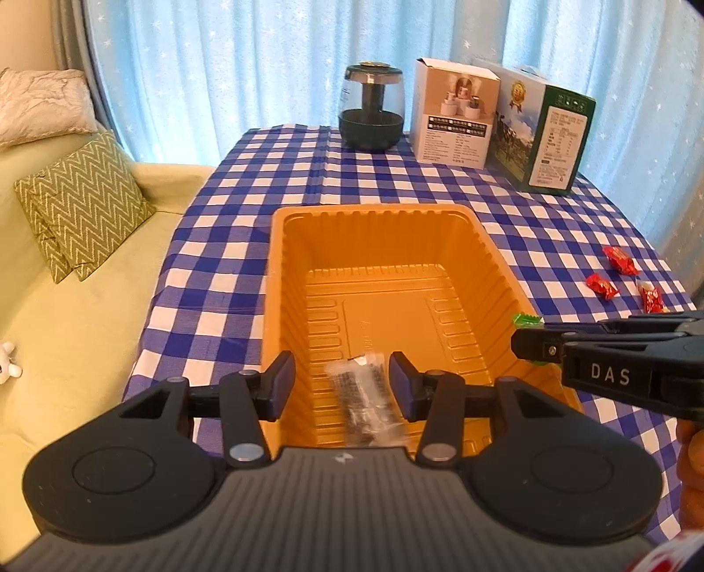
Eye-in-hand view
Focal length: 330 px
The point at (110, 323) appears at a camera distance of 27 inches.
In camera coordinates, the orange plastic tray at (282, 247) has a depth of 11 inches.
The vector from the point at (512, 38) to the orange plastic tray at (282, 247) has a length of 32 inches.
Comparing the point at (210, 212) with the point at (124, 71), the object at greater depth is the point at (124, 71).
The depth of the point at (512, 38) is 23 inches.
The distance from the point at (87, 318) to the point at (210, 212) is 24 inches.
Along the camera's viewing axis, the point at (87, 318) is 27 inches out.
